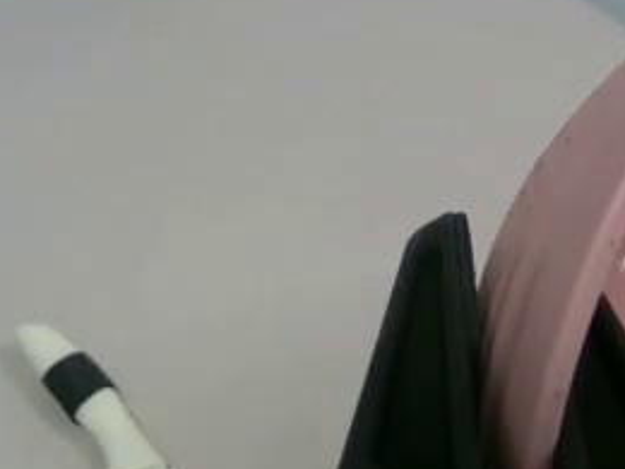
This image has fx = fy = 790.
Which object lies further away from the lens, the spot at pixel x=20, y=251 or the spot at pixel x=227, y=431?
spot at pixel x=20, y=251

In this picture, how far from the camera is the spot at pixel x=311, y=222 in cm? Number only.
49.9

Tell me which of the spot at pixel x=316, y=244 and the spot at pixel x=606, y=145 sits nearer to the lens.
spot at pixel x=606, y=145

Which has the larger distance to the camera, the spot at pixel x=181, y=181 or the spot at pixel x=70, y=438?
spot at pixel x=181, y=181

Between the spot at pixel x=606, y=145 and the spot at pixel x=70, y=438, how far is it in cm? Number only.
33.3

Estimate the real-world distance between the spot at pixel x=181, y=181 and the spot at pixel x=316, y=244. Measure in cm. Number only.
9.7

